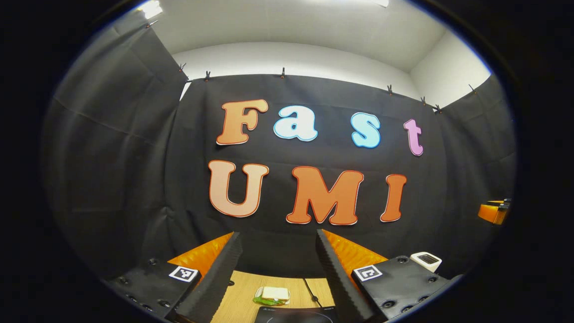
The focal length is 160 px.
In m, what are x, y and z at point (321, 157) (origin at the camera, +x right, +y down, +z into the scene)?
(0.185, -0.025, 0.829)

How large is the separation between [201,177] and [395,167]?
1156 millimetres

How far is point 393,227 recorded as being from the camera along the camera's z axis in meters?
0.744

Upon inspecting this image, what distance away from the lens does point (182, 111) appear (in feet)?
2.928

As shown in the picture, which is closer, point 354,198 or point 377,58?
point 354,198

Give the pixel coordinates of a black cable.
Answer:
[313,296]

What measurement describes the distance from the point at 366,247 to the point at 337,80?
49.87 inches

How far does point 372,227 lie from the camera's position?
0.745 m

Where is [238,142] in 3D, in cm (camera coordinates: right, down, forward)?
(-27.4, -12.1, 87.0)

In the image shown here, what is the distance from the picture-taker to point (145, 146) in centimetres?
60.4

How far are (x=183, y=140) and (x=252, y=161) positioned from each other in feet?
1.630

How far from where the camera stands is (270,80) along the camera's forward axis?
3.305 feet

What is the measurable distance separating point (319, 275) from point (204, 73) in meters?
1.869

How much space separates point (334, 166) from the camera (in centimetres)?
81.3

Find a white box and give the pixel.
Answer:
[426, 260]

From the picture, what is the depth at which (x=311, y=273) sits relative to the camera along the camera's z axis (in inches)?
27.03

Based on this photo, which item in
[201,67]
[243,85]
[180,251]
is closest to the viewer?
[180,251]

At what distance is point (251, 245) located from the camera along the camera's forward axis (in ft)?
2.348

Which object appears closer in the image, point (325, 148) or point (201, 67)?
point (325, 148)
